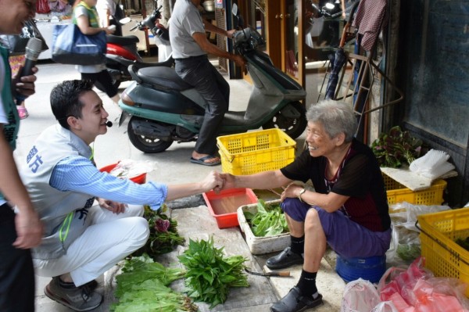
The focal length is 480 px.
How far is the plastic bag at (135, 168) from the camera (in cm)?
377.3
